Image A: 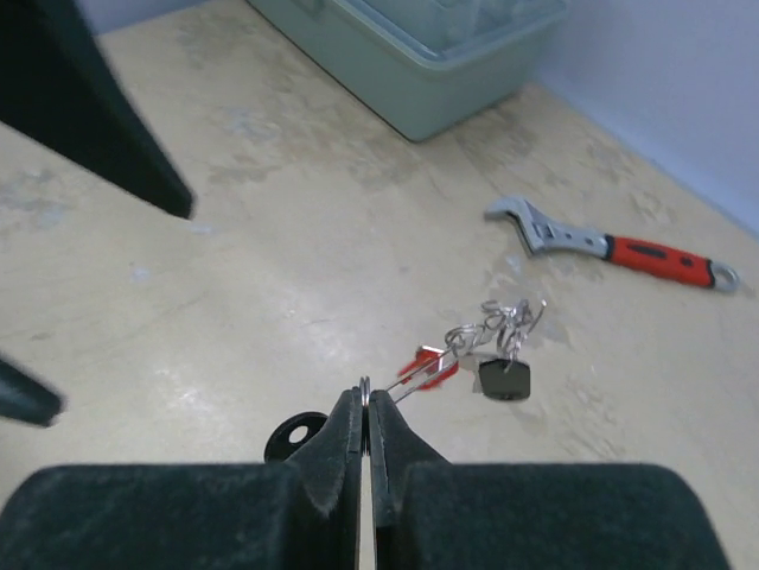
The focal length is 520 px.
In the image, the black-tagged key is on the right.
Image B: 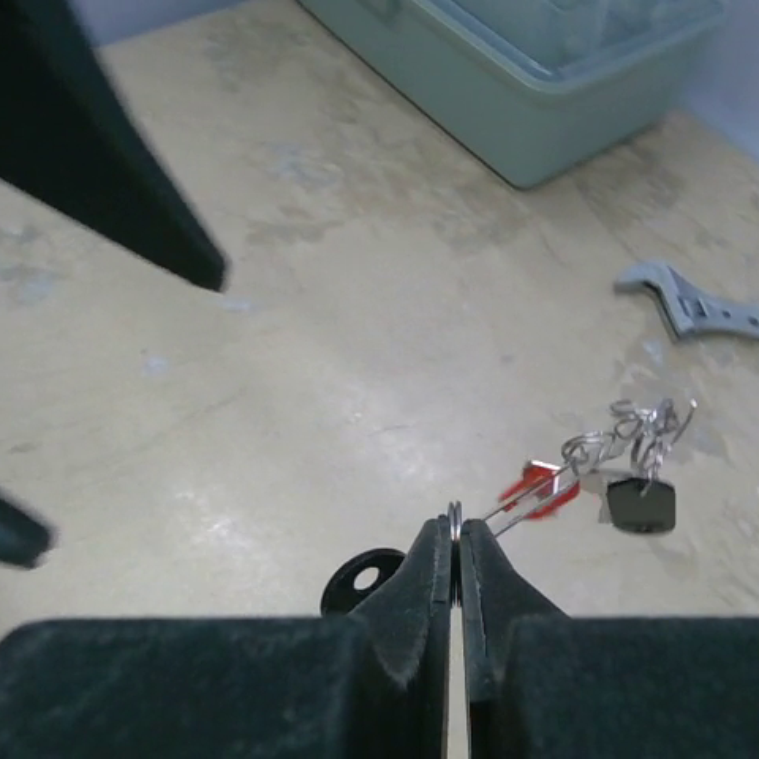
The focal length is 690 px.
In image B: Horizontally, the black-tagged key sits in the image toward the right.
